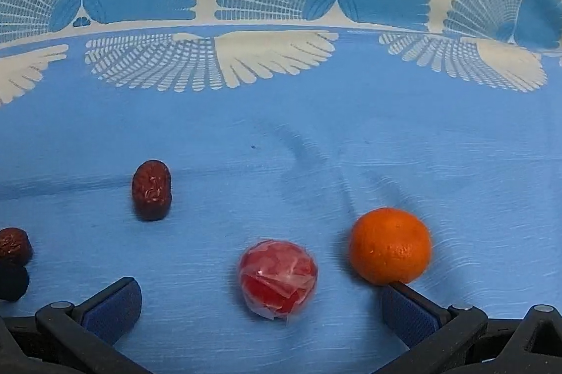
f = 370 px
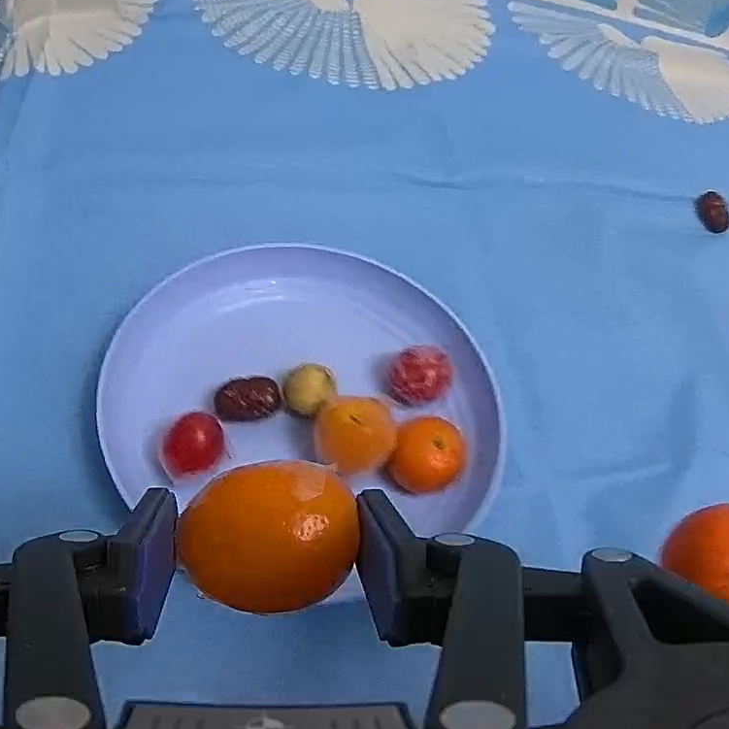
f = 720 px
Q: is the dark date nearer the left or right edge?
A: left
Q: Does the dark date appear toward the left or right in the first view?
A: left
